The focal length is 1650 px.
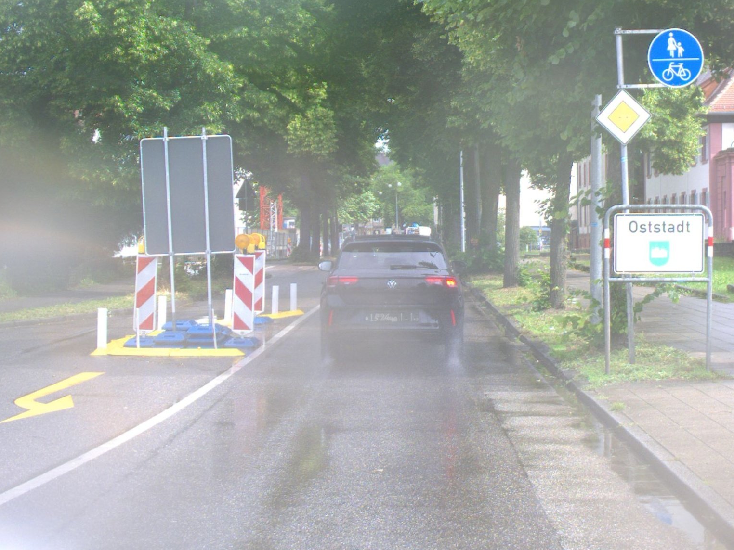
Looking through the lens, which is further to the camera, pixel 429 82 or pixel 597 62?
pixel 429 82

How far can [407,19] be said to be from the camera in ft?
164

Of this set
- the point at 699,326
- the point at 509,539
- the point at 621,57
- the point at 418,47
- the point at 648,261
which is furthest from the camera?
the point at 418,47

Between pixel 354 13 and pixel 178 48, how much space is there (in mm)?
13495

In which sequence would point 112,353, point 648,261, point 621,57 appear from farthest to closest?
point 112,353 → point 621,57 → point 648,261

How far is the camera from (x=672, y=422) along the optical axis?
42.4 ft

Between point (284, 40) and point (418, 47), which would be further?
point (418, 47)

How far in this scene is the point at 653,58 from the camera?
60.6ft

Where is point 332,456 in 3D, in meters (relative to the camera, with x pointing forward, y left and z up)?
(19.12, 0.40, -2.10)

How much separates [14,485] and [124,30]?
27.8 meters

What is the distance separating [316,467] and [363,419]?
11.5 ft

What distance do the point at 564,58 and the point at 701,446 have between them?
8.29 m

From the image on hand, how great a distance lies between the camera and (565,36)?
1831cm

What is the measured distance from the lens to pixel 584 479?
10.6 metres

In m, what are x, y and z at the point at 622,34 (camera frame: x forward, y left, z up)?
(17.59, -2.73, 2.56)

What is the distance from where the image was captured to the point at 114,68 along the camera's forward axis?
39.1 m

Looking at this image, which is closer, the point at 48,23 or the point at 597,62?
the point at 597,62

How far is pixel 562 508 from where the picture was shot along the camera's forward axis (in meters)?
9.53

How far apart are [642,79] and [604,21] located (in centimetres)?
195

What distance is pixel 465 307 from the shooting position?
19.3 meters

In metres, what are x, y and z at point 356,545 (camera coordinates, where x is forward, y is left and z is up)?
(8.29, 0.06, -1.35)

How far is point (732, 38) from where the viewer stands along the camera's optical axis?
17.7 metres

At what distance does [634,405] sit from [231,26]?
91.6ft
